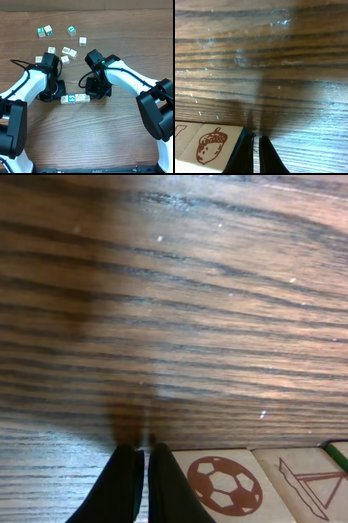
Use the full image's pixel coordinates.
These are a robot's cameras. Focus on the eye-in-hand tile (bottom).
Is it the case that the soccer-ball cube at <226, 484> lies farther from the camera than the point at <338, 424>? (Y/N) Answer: N
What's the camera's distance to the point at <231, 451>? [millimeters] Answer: 107
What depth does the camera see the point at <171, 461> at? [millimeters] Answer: 79
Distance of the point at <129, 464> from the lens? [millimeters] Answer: 76
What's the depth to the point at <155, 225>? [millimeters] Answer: 72
